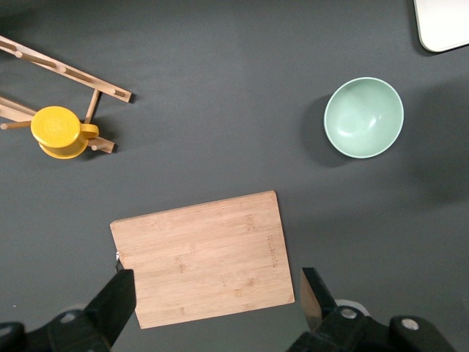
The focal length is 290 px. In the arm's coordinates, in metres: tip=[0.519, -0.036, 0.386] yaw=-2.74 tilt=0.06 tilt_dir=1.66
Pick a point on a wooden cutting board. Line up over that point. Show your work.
Wooden cutting board: pixel (209, 259)
Where the gripper would land: (235, 182)
Gap right in the image ≈ -0.055 m
Gap up in the image ≈ -0.155 m
Image right, in the arm's axes = (cos(yaw), sin(yaw)) = (cos(-2.74), sin(-2.74)) = (-0.920, -0.391)
Image up, in the arm's axes = (-sin(yaw), cos(yaw)) = (0.391, -0.920)
Move = gap right × image right + gap up × image up = -0.055 × (-0.920, -0.391) + (-0.155) × (0.391, -0.920) = (-0.010, 0.164) m
New position = tip + move = (0.519, -0.036) + (-0.010, 0.164) = (0.509, 0.128) m
Length of the move = √((-0.010)² + 0.164²) = 0.164 m
Already lined up (within 0.02 m)? 0.164 ≥ 0.02, so no
